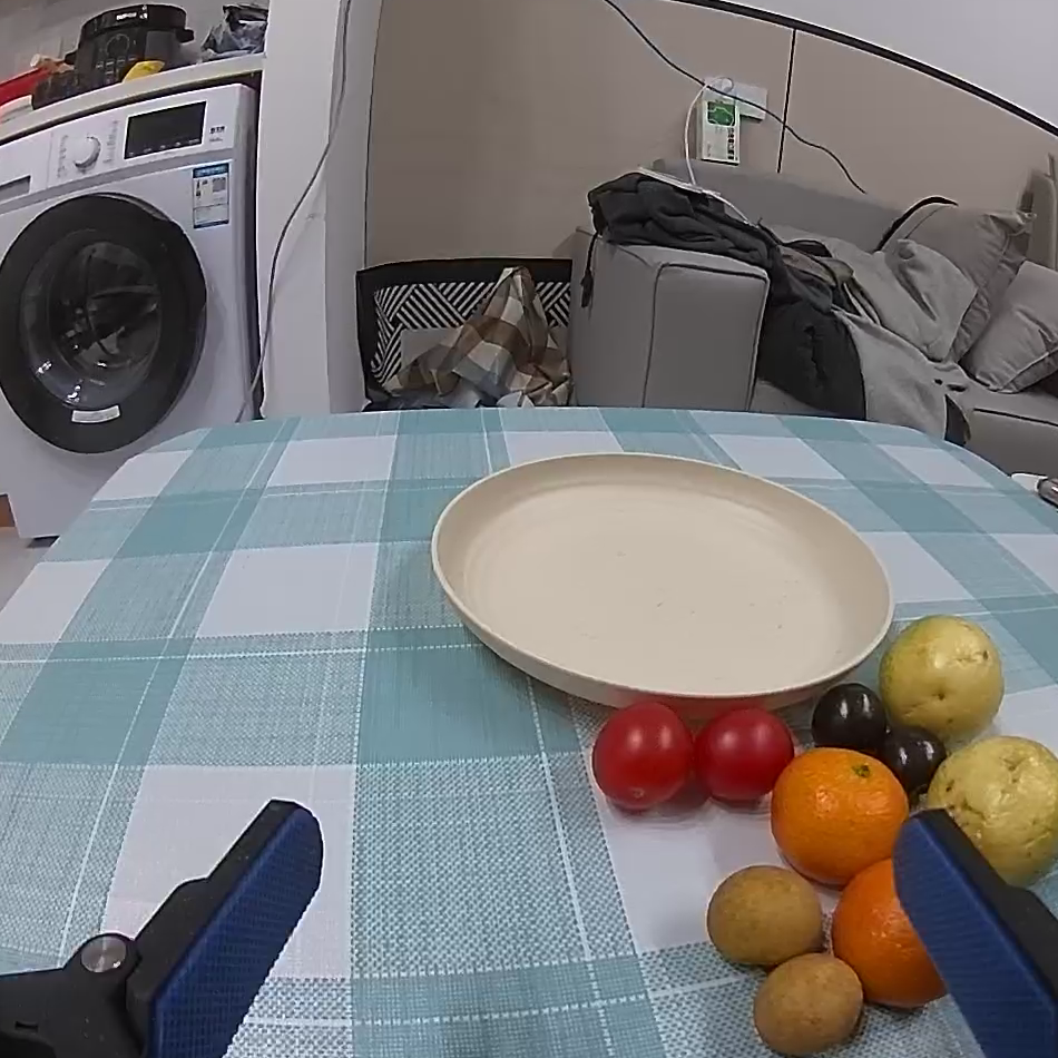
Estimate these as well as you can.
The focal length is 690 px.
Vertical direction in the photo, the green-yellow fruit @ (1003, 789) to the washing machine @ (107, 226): up.
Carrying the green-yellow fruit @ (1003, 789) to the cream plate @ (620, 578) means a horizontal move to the left in the frame.
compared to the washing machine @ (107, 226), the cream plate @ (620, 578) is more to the right in this shot.
